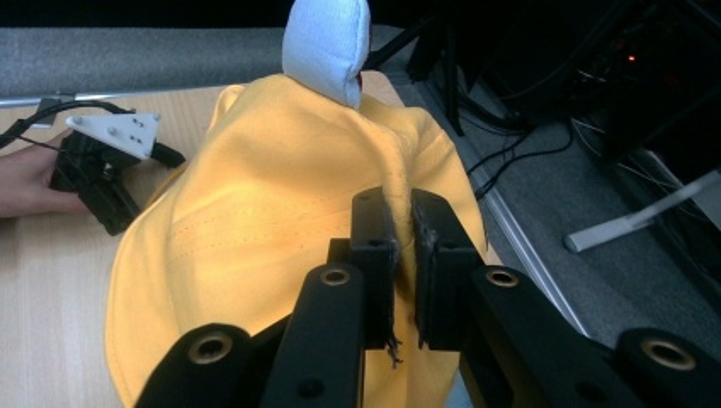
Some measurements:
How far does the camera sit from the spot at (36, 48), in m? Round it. ~1.06 m
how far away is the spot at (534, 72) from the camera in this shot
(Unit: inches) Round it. ~53 in
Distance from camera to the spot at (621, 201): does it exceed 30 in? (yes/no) yes
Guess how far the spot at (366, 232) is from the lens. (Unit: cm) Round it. ~8 cm
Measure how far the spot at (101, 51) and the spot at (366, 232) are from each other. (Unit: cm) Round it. ~140 cm
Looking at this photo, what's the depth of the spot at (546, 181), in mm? ~1530 mm
